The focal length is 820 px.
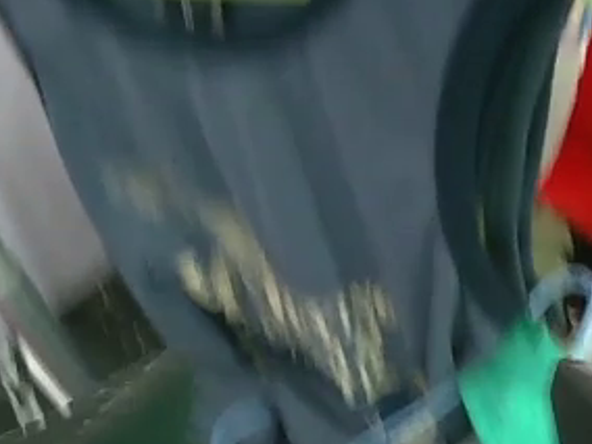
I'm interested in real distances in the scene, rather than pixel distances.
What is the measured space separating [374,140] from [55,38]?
0.679 feet

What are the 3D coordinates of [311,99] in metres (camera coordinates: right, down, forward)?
(0.008, -0.053, 0.361)

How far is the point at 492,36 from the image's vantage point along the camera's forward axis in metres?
0.279

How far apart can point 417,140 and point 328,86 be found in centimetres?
4.6

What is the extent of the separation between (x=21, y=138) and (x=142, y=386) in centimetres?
60.3

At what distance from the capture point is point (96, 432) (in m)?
0.102

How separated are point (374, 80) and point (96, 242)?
50.2cm

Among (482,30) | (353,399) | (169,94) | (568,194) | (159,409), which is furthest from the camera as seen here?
(568,194)

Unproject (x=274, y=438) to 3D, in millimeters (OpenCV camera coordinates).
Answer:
(-14, 146, 545)

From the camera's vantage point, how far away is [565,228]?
637 mm

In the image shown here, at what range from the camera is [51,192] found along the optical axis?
0.724m

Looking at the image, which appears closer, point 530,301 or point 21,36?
point 530,301

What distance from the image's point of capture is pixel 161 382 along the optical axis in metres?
0.129

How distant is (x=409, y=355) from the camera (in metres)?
0.442

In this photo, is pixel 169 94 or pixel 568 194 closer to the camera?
pixel 169 94

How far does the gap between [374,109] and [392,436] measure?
21.7 cm

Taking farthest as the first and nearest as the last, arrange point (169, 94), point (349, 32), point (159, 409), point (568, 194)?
point (568, 194) > point (169, 94) > point (349, 32) > point (159, 409)

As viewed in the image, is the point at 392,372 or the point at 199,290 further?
the point at 199,290

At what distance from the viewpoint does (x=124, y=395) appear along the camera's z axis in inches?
4.64

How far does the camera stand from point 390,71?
0.321 meters

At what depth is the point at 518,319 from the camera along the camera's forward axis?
430mm

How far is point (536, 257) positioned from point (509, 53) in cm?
35.2

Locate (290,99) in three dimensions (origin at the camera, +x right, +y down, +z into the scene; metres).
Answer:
(-0.002, -0.055, 0.369)
